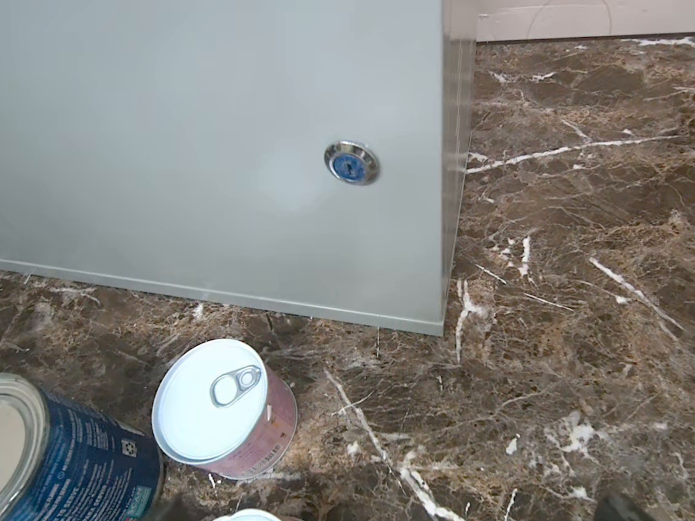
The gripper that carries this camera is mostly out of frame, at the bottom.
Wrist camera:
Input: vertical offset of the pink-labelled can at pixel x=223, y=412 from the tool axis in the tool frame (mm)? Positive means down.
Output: 101
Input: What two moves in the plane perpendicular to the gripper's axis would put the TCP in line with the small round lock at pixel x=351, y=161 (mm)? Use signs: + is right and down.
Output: [-18, -46]
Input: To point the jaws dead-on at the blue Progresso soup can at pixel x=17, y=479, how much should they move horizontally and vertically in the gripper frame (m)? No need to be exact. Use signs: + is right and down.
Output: [-0.18, 0.09]
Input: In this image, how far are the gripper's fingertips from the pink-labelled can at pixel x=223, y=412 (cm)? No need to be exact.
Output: 20
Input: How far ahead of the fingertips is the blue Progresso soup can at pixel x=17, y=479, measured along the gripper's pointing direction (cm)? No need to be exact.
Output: 8
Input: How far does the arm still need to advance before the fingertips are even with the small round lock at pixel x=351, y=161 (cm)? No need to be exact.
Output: 14
